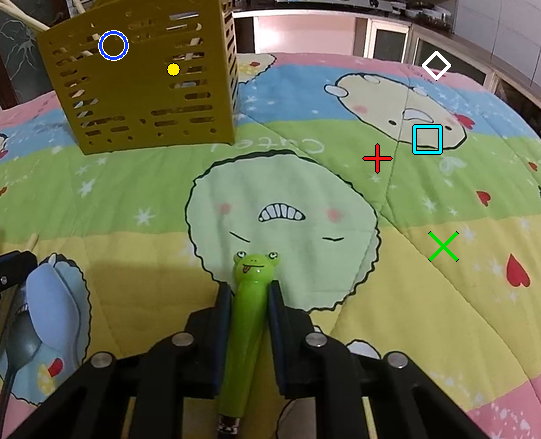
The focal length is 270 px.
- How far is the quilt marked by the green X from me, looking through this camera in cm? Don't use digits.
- Fourteen centimetres.
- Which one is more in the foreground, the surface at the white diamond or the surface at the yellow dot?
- The surface at the yellow dot.
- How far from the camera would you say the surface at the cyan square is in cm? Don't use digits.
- Twenty centimetres.
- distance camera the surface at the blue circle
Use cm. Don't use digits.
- Thirteen centimetres.
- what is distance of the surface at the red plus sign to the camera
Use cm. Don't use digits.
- Nineteen centimetres.
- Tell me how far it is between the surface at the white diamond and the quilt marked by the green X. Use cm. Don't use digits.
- One hundred forty-five centimetres.
